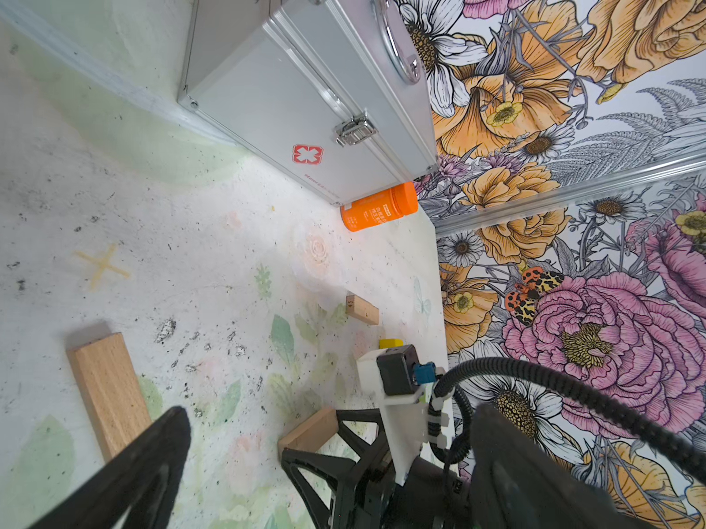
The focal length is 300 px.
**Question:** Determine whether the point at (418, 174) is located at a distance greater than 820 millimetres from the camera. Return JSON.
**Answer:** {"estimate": false}

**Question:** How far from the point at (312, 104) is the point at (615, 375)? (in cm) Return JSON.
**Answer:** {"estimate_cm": 83.5}

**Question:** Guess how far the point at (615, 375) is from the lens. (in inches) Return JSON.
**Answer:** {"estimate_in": 27.7}

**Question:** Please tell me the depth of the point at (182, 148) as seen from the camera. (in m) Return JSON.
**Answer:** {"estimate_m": 0.251}

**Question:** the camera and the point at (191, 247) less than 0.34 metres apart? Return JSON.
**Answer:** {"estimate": true}

